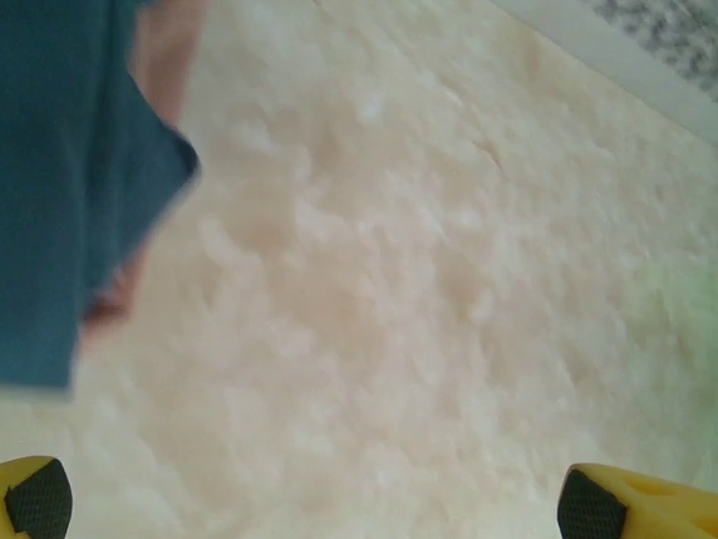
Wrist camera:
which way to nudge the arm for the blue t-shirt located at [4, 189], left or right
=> I'd say left.
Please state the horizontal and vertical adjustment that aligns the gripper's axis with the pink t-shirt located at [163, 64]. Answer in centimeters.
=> It's 5.9 cm to the left and 7.2 cm up.
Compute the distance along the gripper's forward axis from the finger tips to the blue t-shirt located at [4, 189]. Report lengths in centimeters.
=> Looks like 6.8 cm.
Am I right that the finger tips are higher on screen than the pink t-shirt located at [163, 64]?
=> No.
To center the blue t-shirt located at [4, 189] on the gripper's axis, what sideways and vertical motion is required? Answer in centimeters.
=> In the end effector's frame, pointing the fingers straight at the blue t-shirt located at [4, 189] calls for a shift of 8.7 cm to the left and 4.1 cm up.
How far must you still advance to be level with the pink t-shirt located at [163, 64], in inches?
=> About 5.7 in, forward only.
